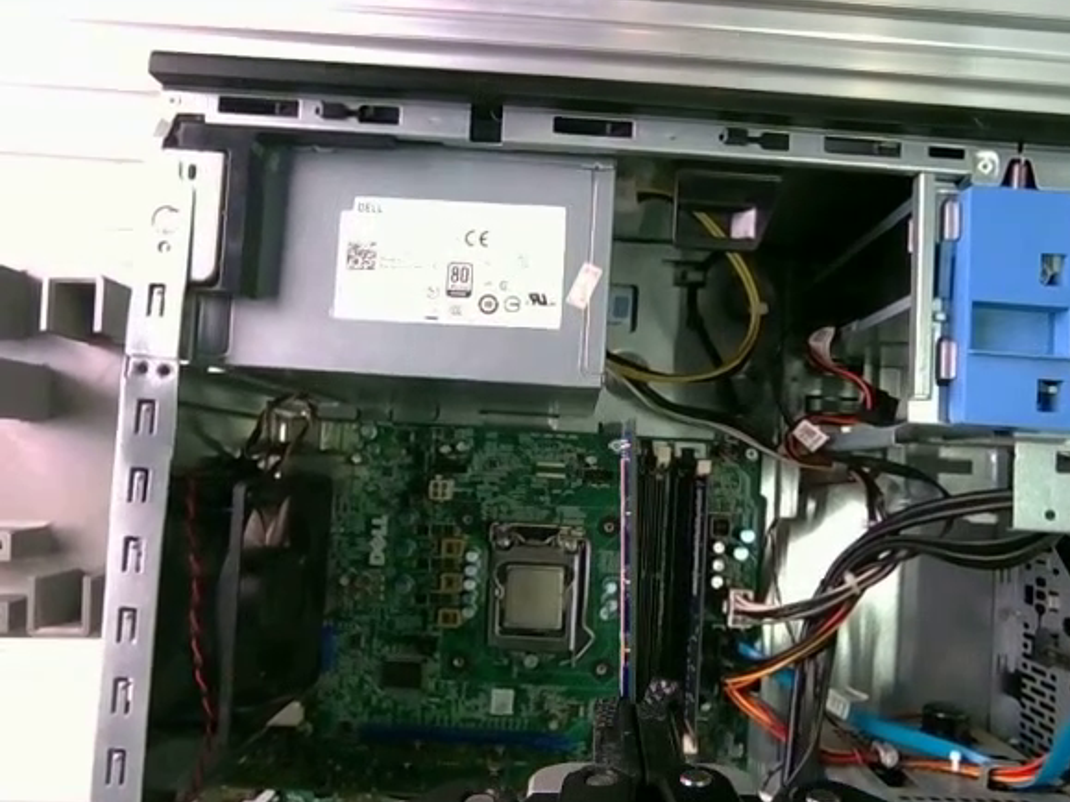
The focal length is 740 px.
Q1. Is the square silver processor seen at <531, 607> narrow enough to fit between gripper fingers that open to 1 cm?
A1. nope

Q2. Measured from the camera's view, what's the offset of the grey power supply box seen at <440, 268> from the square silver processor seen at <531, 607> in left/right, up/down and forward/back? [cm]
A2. left: 2 cm, up: 15 cm, back: 13 cm

